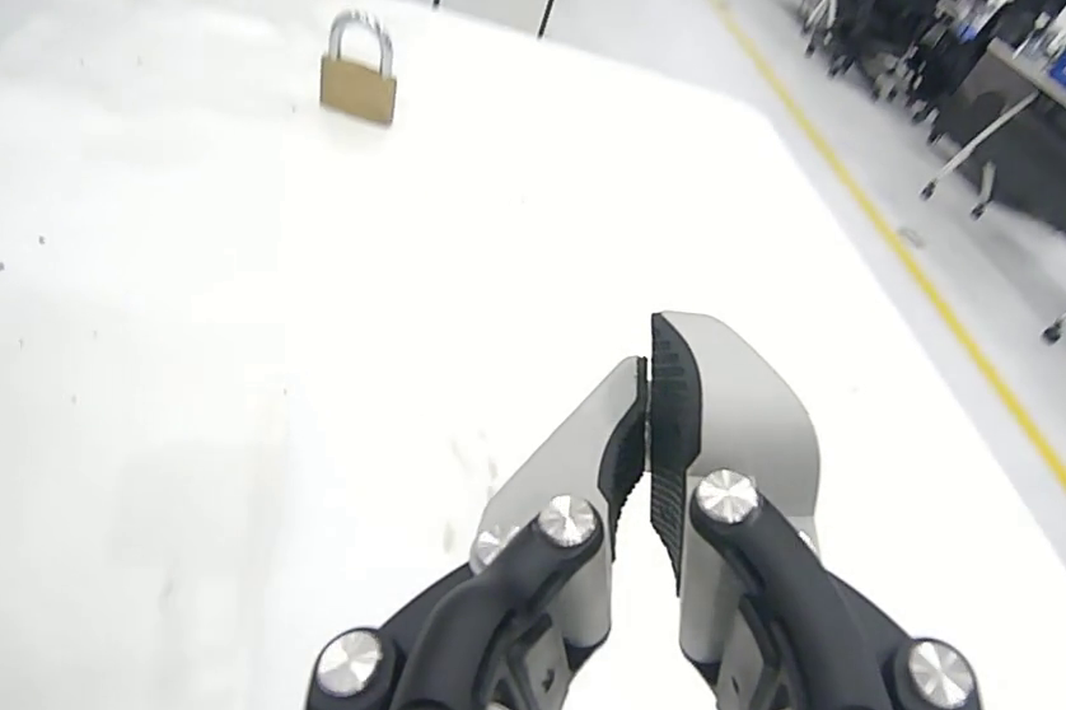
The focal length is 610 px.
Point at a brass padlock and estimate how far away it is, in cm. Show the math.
Pixel: (353, 88)
Endpoints: (321, 65), (391, 69)
Apparent size = sqrt((391 - 321)^2 + (69 - 65)^2) = 70 px
True size ≈ 4.4 cm
Distance = focal length * true size / apparent size = 610 * 4.4 / 70 = 38.3 cm
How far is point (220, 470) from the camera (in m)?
0.21
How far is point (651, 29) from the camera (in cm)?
358.5
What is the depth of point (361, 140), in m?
0.39
